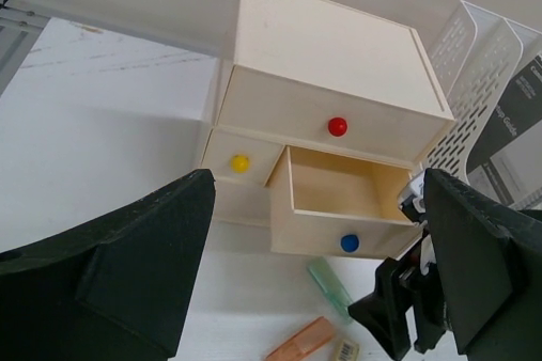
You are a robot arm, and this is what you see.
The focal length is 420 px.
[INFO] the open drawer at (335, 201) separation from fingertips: 0.35 m
